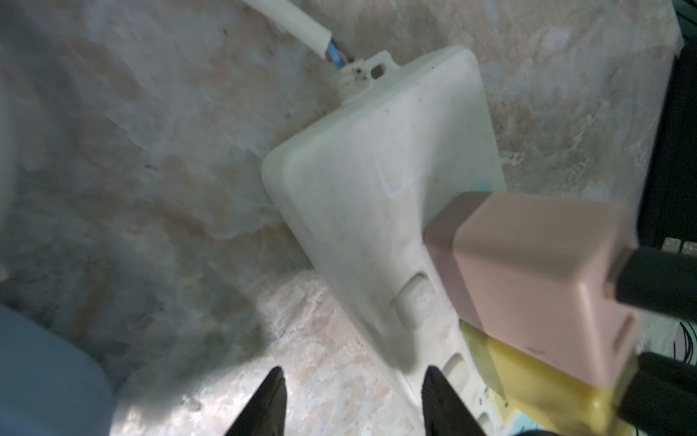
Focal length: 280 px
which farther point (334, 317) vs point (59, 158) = Point (334, 317).
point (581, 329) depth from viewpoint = 6.2 centimeters.
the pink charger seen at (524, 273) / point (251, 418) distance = 7.4 centimeters.
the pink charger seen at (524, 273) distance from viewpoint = 6.5 centimeters.
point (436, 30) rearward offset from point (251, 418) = 5.4 centimeters.
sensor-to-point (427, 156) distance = 9.1 centimeters.
